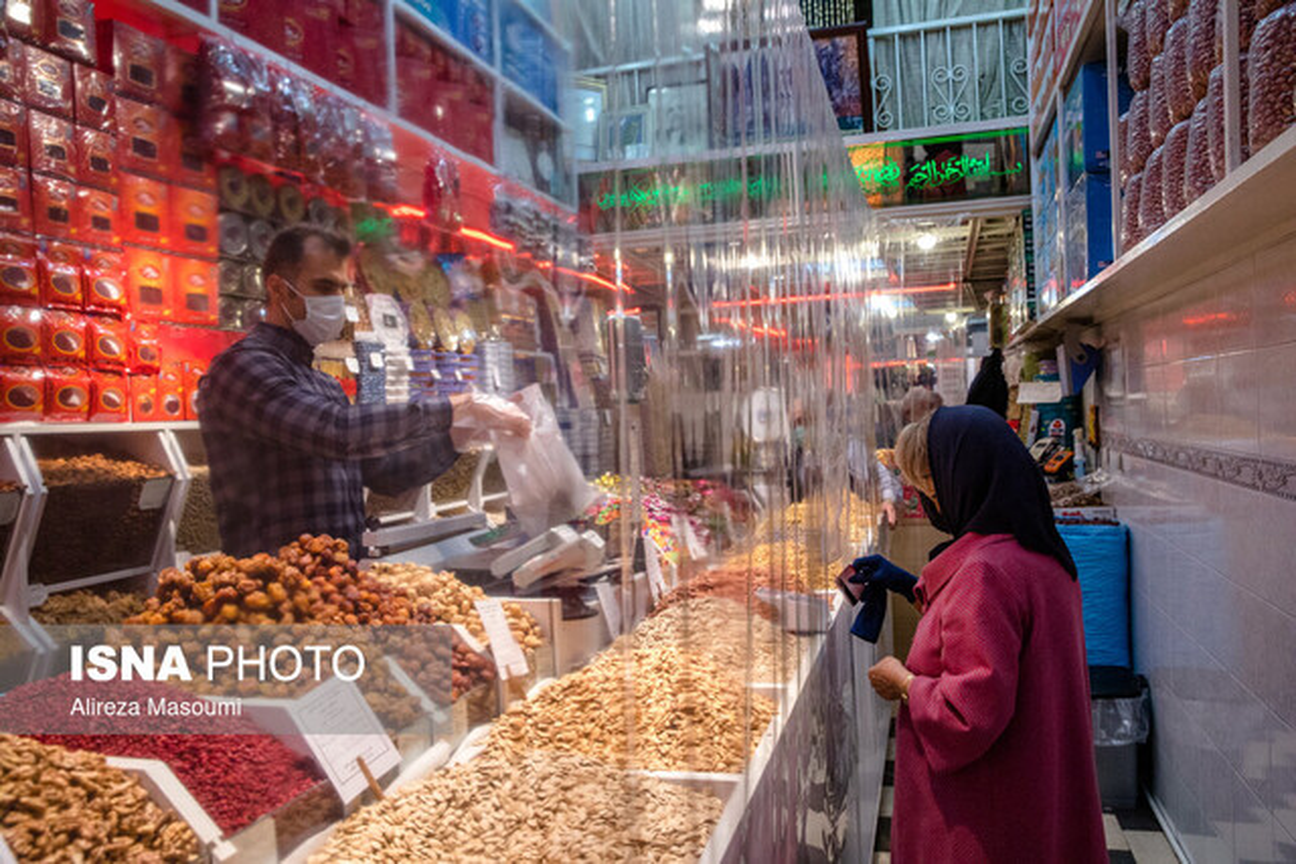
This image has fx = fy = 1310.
Q: Compute the norm of the vector from the display bin of nuts @ (104, 506) to the plastic bag @ (541, 470). Give it in m.
A: Estimated: 1.05 m.
Q: What's the camera's distance to the display bin of nuts @ (104, 506) (m)?
A: 3.14 m, roughly.
Q: Would the display bin of nuts @ (104, 506) make it through a 0.29 m-wide passage?
A: no
Q: What would a ruler say the plastic bag @ (541, 470) is, lengthwise (m)?
A: Looks like 0.35 m.
